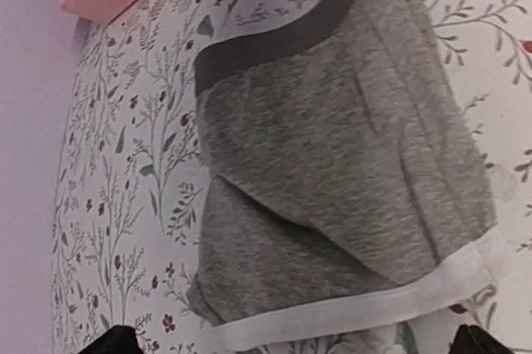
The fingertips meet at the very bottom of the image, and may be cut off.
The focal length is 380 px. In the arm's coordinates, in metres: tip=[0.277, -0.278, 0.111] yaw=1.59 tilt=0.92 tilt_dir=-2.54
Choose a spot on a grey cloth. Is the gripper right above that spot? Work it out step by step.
Grey cloth: at (350, 184)
Going straight down, the gripper lands at: (397, 316)
Offset right in the image ≈ -0.027 m
Offset up in the image ≈ 0.066 m
Image right, in the arm's axes = (cos(yaw), sin(yaw)) = (cos(1.59), sin(1.59)) = (-0.019, 1.000)
Image up, in the arm's axes = (-sin(yaw), cos(yaw)) = (-1.000, -0.019)
Move = offset right × image right + offset up × image up = -0.027 × (-0.019, 1.000) + 0.066 × (-1.000, -0.019) = (-0.065, -0.028) m
Target = tip + move = (0.277, -0.278) + (-0.065, -0.028) = (0.212, -0.306) m
Distance to move = √((-0.065)² + (-0.028)²) = 0.071 m
Lined up (within 0.02 m)? 0.071 ≥ 0.02, so no
